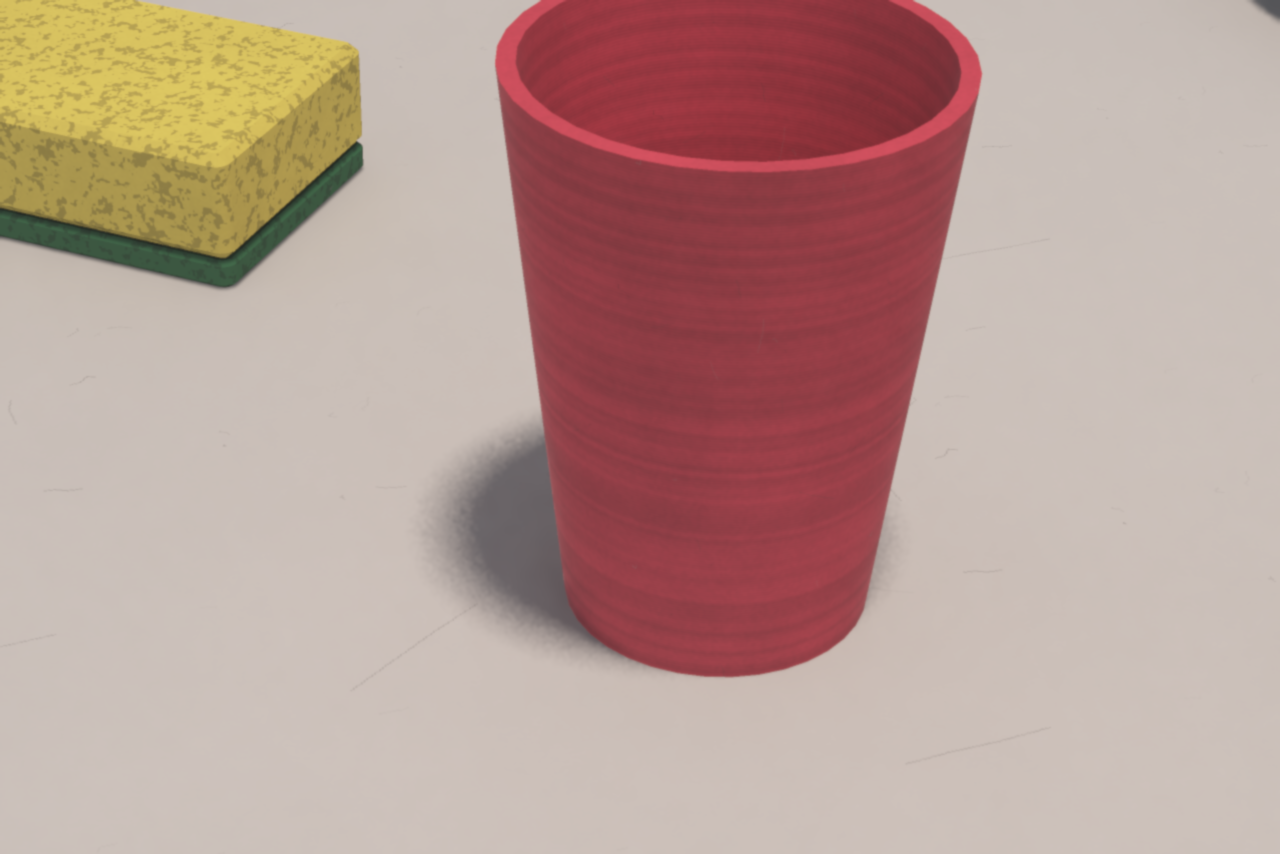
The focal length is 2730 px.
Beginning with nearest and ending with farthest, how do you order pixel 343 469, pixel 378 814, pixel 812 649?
pixel 378 814 → pixel 812 649 → pixel 343 469

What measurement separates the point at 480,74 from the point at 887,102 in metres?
0.204

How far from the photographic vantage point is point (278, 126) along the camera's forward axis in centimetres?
53.0

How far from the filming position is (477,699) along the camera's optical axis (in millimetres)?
423

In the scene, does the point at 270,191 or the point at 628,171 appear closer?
the point at 628,171

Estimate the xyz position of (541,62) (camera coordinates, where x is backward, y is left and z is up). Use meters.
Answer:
(-0.412, 0.015, 0.055)

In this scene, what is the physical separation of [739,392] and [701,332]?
1.2 centimetres

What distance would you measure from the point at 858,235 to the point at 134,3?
0.793 ft

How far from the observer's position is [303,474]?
1.556ft

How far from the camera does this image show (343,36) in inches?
24.65

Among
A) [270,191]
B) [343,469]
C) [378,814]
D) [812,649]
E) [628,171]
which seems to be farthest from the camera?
[270,191]

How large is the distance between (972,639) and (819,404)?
0.062 meters

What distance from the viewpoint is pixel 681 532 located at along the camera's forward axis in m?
0.411

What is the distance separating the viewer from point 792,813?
40.2cm

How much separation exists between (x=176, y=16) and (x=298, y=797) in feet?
0.719

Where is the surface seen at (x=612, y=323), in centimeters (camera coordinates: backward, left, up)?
(-39.1, 0.4, 1.5)

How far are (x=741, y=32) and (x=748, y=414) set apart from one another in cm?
7.0

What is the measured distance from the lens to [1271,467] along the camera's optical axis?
0.482 m

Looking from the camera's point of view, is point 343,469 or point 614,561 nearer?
point 614,561

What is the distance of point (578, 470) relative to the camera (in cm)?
41.6

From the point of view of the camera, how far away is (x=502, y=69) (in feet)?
1.292

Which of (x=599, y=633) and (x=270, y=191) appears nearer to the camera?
(x=599, y=633)

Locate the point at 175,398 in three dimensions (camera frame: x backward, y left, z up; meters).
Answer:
(-0.494, 0.084, 0.005)
